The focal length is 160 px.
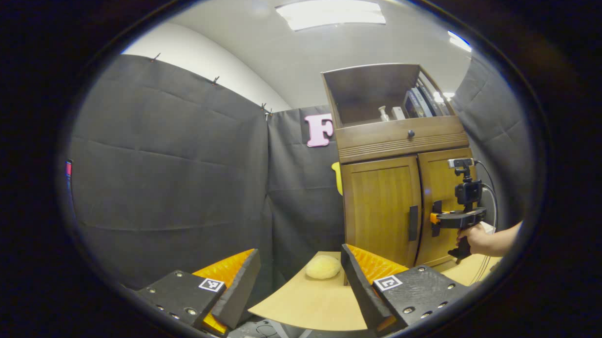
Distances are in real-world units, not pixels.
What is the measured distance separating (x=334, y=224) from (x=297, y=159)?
0.61m

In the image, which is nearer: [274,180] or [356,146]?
[356,146]

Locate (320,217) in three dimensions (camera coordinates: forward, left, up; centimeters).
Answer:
(104.9, -13.9, -39.1)

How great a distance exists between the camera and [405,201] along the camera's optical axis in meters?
0.41

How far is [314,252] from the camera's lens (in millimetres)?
1023

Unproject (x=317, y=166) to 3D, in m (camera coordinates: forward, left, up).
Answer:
(1.115, -0.116, 0.020)

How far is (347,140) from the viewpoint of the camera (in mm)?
539

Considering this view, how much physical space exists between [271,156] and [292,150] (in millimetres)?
184

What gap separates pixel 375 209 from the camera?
0.44 metres

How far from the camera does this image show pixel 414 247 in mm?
374

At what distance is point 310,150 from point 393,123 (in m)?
0.72

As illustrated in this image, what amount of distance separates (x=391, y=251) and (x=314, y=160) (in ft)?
2.81

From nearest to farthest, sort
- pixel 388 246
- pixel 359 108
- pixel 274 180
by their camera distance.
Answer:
pixel 388 246 → pixel 359 108 → pixel 274 180

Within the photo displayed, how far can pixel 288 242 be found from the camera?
1087 mm

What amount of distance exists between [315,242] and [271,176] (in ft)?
2.17

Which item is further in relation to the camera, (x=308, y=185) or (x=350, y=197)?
(x=308, y=185)

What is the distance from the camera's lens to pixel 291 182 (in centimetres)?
115.1

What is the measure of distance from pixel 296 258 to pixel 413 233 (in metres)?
0.98

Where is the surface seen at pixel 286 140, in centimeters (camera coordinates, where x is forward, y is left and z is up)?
(122.8, 11.2, 26.2)

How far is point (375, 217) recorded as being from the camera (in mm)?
433

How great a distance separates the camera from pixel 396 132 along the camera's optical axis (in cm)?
47.1

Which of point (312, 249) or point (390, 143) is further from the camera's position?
point (312, 249)

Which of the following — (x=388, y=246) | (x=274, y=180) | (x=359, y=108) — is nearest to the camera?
(x=388, y=246)
